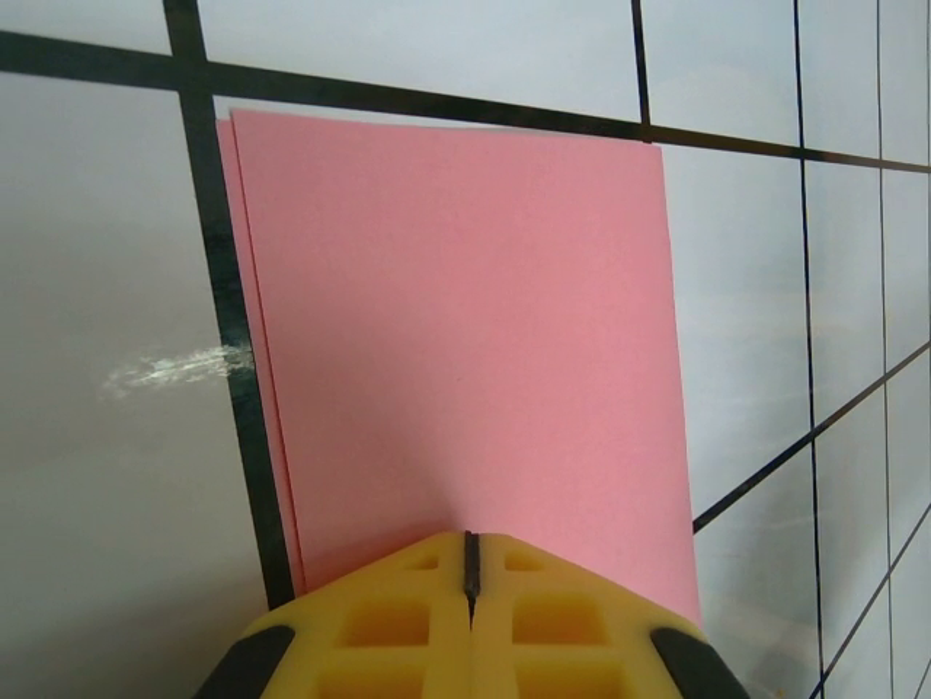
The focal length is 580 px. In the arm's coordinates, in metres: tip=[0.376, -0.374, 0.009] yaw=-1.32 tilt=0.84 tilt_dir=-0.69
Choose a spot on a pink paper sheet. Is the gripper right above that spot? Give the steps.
Pink paper sheet: at (460, 290)
Where the gripper would land: (454, 555)
Gap right in the picture ≈ 0.001 m
Gap up in the picture ≈ 0.044 m
Picture right, in the arm's axes = (cos(yaw), sin(yaw)) = (cos(-1.32), sin(-1.32)) = (0.248, -0.969)
Picture up, in the arm's axes = (-sin(yaw), cos(yaw)) = (0.969, 0.248)
Move = gap right × picture right + gap up × picture up = 0.001 × (0.248, -0.969) + 0.044 × (0.969, 0.248) = (0.043, 0.010) m
New position = tip + move = (0.376, -0.374) + (0.043, 0.010) = (0.419, -0.364) m
Length of the move = √(0.043² + 0.010²) = 0.044 m
Lined up (within 0.02 m)? 0.044 ≥ 0.02, so no
